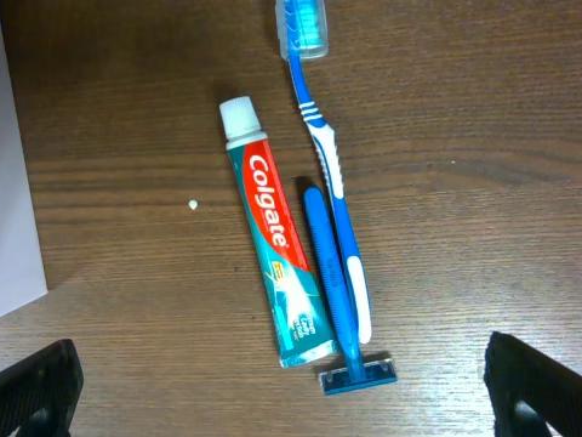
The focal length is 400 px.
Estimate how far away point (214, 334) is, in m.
0.23
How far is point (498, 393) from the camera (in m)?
0.08
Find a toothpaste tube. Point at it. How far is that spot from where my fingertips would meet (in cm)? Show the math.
Where the fingertips would meet: pixel (267, 361), depth ≈ 9.5 cm
Toothpaste tube: pixel (304, 334), depth ≈ 21.0 cm
Ahead = object depth - fingertip depth = 21.0 - 9.5 = 11.5 cm
Right of the fingertips ≈ 2.0 cm
Down from the fingertips ≈ 2.8 cm
Total distance = sqrt(ahead^2 + right^2 + down^2) = sqrt(11.5^2 + 2.0^2 + 2.8^2) = 12.0 cm
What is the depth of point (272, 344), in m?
0.23
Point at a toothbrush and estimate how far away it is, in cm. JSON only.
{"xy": [302, 22], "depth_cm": 19.1}
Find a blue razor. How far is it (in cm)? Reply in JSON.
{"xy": [361, 375], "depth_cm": 21.5}
